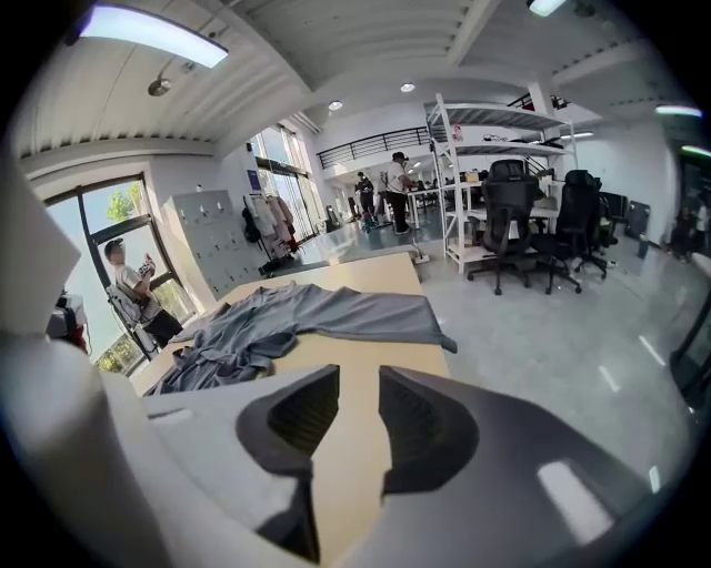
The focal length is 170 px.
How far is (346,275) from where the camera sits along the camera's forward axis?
62.0 cm

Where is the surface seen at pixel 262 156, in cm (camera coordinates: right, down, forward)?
(-255.6, -345.8, 354.0)

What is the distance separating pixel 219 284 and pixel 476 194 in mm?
6760

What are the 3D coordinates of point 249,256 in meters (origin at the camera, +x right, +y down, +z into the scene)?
(-1.652, -0.421, 2.301)

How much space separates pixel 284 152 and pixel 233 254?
16.098ft

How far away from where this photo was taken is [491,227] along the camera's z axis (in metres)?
1.190

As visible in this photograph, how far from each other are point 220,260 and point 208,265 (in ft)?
0.660

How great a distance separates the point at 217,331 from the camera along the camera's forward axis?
439 millimetres

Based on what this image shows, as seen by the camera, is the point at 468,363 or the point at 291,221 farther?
the point at 291,221

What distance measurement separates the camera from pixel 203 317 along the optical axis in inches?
23.91

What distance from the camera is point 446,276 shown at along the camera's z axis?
6.156ft

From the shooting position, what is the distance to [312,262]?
2902mm

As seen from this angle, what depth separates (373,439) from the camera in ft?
0.503

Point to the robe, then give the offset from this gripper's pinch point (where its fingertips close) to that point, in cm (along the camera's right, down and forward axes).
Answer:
[279, 316], offset (-21.2, 3.9, 33.7)

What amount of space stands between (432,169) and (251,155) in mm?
7437

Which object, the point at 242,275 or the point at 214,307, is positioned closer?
the point at 214,307

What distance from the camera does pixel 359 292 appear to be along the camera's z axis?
46.6cm

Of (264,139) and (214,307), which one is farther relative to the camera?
(264,139)
